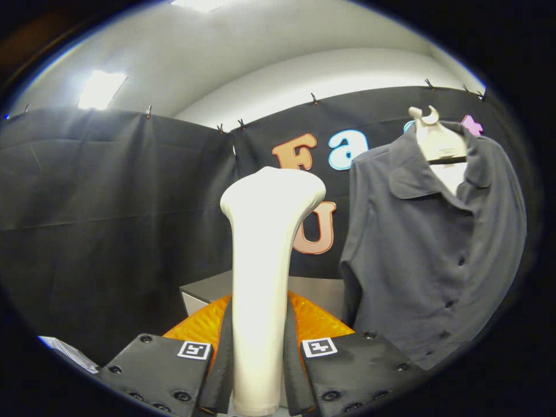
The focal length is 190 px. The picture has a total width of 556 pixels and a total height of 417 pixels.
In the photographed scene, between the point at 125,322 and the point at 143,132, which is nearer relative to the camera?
the point at 125,322

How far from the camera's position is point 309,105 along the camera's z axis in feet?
3.73

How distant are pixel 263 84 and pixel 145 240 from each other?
1.90m

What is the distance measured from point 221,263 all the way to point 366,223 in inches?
37.79

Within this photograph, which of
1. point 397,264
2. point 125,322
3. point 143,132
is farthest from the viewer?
point 143,132

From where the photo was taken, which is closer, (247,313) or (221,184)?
(247,313)

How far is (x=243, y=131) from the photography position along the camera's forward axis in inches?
56.60

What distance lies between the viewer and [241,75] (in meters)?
1.71

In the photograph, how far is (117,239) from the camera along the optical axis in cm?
60.1

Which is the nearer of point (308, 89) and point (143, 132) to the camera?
point (143, 132)

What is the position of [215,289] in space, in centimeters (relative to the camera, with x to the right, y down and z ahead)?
(-20.8, 32.1, 57.1)

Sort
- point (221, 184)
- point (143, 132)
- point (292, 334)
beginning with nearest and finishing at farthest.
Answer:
point (292, 334) < point (143, 132) < point (221, 184)

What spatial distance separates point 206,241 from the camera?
3.340 feet

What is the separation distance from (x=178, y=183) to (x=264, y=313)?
103.5 centimetres

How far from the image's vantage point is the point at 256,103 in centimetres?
156.7

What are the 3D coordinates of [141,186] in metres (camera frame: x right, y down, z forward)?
(-0.660, -0.135, 0.750)

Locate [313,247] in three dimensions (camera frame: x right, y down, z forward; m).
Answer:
(0.214, 0.262, 1.090)

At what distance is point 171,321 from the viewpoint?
2.261ft

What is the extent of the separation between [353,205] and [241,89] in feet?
6.82

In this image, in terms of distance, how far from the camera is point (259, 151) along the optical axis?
1.35m

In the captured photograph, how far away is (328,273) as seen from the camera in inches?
40.17

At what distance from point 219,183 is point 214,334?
1203 millimetres

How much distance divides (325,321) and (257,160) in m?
1.37
